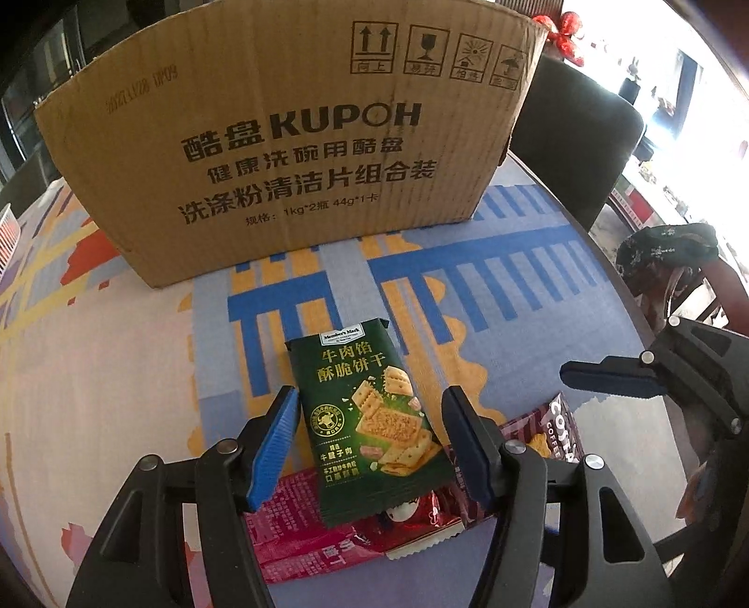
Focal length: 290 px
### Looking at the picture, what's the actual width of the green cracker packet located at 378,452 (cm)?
4.6 cm, roughly.

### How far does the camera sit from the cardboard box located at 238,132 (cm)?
Roughly 8.8 cm from the viewpoint.

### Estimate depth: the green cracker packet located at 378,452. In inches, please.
Looks like 3.8 in.

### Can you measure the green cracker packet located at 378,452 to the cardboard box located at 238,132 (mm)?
136 mm or so.

